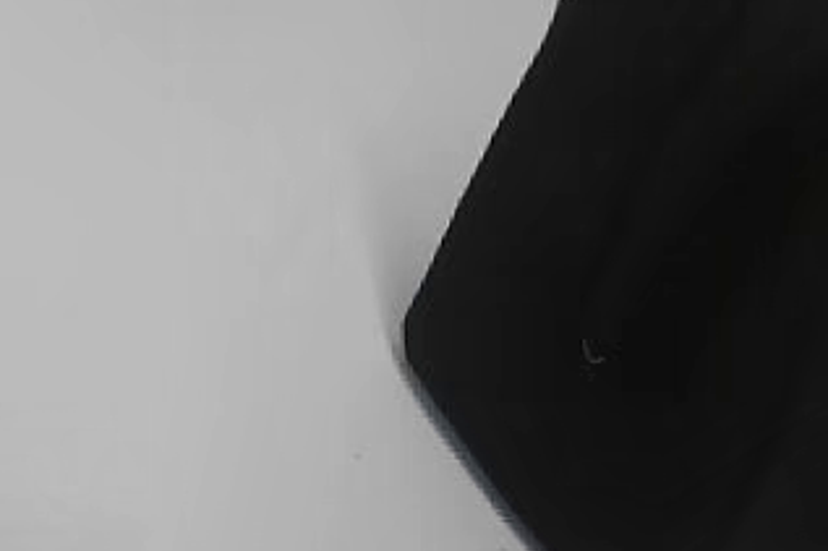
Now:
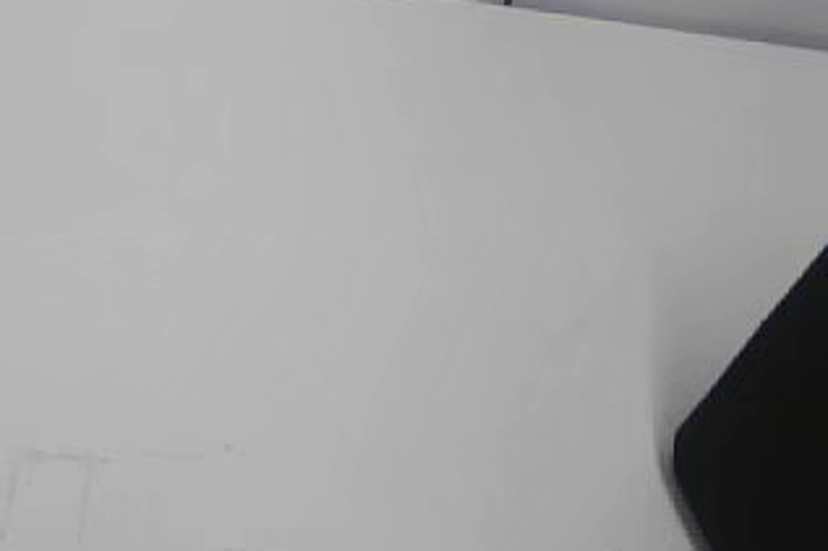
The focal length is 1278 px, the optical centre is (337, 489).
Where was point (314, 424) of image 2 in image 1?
[37, 378]
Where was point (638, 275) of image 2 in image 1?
[340, 168]
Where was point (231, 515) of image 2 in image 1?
out of view
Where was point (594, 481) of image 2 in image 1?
[331, 384]
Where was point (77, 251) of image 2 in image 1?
out of view
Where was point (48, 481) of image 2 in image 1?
out of view
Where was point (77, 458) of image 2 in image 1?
out of view
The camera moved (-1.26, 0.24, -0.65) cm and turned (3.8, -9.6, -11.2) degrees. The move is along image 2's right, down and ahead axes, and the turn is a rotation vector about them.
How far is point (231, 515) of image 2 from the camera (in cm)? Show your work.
Match in image 1: out of view, so can't triangulate
Depth by eye ≈ 40.2 cm
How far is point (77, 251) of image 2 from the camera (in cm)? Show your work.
Match in image 1: out of view, so can't triangulate
Depth by eye ≈ 47.7 cm
